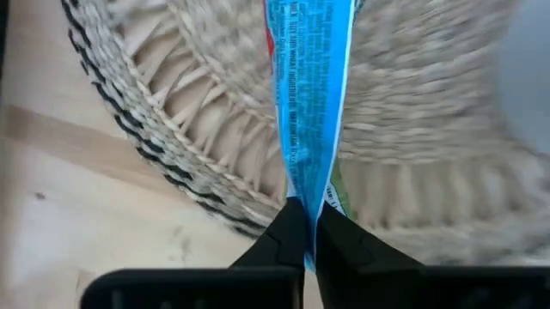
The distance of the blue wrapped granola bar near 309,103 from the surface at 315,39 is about 19 mm.
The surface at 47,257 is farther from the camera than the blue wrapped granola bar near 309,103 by 107 mm.
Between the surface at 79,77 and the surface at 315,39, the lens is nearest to the surface at 315,39.
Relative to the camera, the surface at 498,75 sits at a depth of 135 mm.
